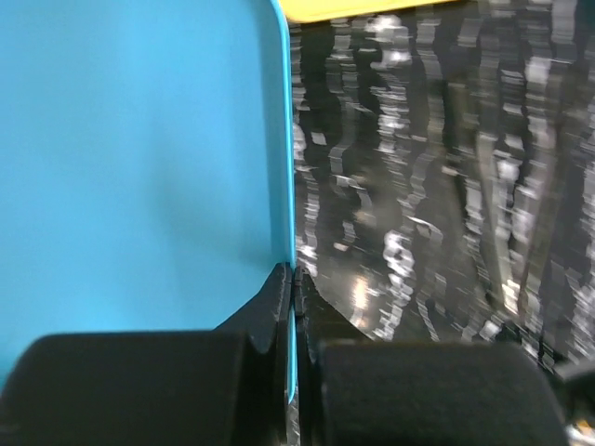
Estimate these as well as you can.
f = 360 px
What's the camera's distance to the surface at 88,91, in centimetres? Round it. roughly 13 cm
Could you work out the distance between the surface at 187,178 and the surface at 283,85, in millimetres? roughly 49 mm
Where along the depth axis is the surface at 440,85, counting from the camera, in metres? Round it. roughly 0.34 m
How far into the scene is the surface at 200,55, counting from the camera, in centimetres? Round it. roughly 12 cm
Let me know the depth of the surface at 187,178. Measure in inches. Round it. roughly 5 in
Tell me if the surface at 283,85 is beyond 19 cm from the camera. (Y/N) N
